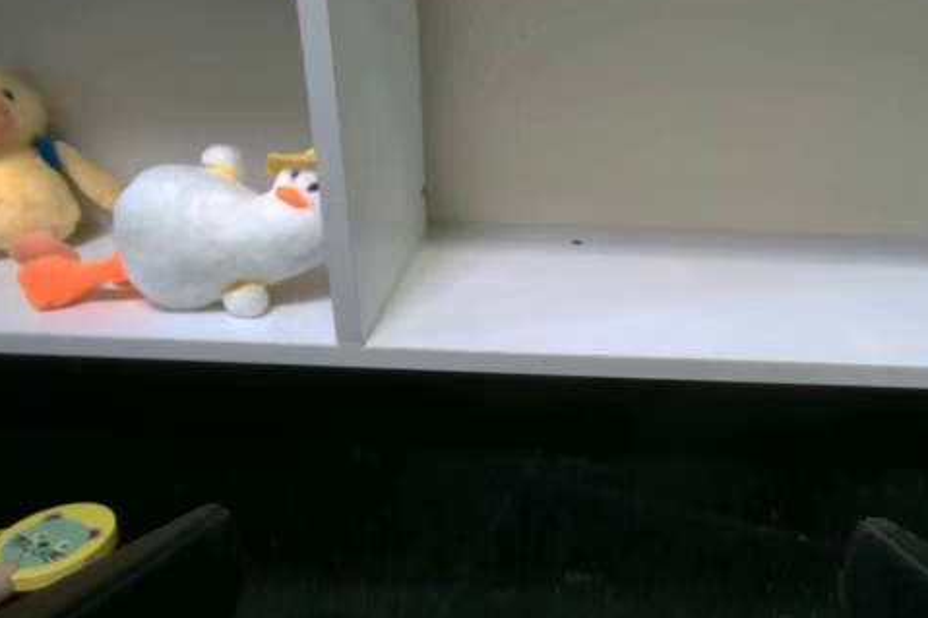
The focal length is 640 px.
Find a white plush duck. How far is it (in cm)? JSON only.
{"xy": [217, 241], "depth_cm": 32.2}
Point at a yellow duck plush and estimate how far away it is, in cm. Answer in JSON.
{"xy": [14, 212], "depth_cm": 37.9}
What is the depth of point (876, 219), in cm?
47.7
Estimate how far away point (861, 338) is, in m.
0.34
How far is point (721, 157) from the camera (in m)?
0.46
